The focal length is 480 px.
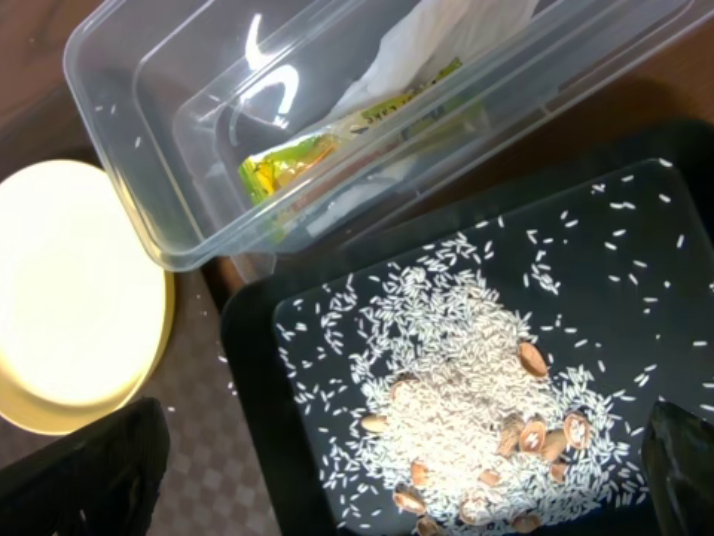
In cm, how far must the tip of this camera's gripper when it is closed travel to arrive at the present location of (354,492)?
21.6

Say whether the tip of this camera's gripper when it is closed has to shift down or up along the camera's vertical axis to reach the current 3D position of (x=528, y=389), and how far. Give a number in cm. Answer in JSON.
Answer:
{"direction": "down", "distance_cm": 3.1}

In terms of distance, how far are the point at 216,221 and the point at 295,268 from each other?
6.6 cm

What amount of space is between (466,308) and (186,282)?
18.7 centimetres

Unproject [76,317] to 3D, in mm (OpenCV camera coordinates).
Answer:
(-199, 35, 360)

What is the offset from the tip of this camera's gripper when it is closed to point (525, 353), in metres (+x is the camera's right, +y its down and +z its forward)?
(0.083, 0.012, 0.160)

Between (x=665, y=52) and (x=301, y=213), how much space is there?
207 mm

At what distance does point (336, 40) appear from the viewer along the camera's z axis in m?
0.30

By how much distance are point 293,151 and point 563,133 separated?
0.475 feet

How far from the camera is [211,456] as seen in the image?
322mm

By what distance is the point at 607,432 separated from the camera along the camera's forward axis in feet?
0.78

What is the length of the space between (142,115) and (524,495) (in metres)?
0.29

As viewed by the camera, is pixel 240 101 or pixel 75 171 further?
pixel 75 171

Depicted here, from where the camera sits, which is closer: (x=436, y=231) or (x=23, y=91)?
(x=436, y=231)

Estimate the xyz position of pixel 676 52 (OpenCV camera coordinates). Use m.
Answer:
(0.166, -0.112, 0.235)

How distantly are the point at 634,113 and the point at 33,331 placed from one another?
42.4 centimetres

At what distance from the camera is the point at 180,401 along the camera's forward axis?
1.086 ft

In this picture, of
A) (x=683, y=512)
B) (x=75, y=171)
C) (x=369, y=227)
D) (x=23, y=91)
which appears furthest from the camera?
(x=23, y=91)

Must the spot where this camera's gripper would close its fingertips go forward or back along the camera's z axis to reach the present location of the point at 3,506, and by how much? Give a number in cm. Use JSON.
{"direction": "back", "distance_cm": 3.2}

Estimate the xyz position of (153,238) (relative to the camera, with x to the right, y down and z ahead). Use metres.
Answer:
(-0.086, -0.012, 0.213)

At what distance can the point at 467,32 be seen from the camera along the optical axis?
246mm

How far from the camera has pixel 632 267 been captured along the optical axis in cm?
23.6

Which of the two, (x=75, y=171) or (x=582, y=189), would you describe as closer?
(x=582, y=189)

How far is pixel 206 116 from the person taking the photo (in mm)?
327

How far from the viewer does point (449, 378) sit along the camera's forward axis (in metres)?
0.27

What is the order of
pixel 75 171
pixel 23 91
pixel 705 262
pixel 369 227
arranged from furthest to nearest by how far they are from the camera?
pixel 23 91
pixel 75 171
pixel 369 227
pixel 705 262

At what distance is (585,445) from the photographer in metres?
0.24
